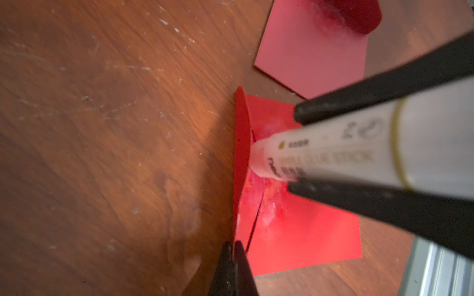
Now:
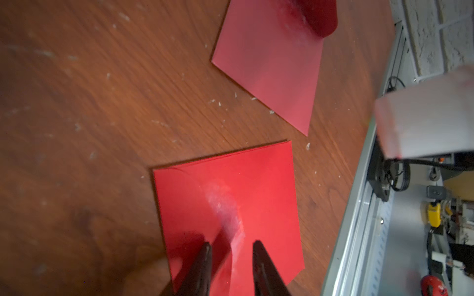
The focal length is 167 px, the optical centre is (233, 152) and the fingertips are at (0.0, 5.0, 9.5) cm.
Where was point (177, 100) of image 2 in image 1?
[227, 96]
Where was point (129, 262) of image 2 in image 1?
[189, 221]
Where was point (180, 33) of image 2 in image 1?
[229, 47]
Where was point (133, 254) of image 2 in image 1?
[192, 215]
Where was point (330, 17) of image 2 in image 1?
[373, 13]
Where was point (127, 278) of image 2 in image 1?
[186, 233]
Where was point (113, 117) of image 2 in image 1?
[182, 108]
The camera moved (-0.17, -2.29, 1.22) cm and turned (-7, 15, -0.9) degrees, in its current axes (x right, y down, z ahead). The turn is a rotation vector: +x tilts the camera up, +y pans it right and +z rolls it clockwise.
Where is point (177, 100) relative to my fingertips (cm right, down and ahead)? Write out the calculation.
Match in image 1: (227, 96)
Lens distortion: small
With the camera's turn undone = (227, 96) rotated by (7, -15, 0.9) degrees = (181, 68)
Disparity in y = 68 - 100 = -32 px
Pixels from centre = 68 - 152 = -84 px
Depth = (focal length * move down - pixels from centre * move ahead) / disparity = (167 * (-2.29) - (-84) * 1.22) / (-32) = (-382.43 - (-102.48)) / (-32) = -279.95 / (-32) = 8.7 cm
Right of the camera = (x - centre x) * depth / focal length = (177 - 233) * 8.7 / 167 = -2.9 cm
Down from the camera = (y - centre y) * depth / focal length = (100 - 152) * 8.7 / 167 = -2.7 cm
From the fingertips = (right, down, depth) - fingertips = (-2.9, -2.7, 8.7) - (0.0, 5.0, 9.5) = (-2.9, -7.7, -0.8) cm
Is that point where the fingertips would close? no
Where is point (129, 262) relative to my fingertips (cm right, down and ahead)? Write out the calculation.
Match in image 1: (189, 221)
Lens distortion: small
With the camera's turn undone = (189, 221) rotated by (7, -15, 0.9) degrees = (140, 203)
Disparity in y = 203 - 262 = -59 px
Pixels from centre = 203 - 152 = 51 px
Depth = (focal length * move down - pixels from centre * move ahead) / disparity = (167 * (-2.29) - 51 * 1.22) / (-59) = (-382.43 - 62.22) / (-59) = -444.65 / (-59) = 7.5 cm
Right of the camera ≈ -4.7 cm
Down from the camera ≈ 4.7 cm
From the fingertips = (right, down, depth) - fingertips = (-4.7, 4.7, 7.5) - (0.0, 5.0, 9.5) = (-4.7, -0.3, -2.0) cm
Is that point where the fingertips would close? maybe
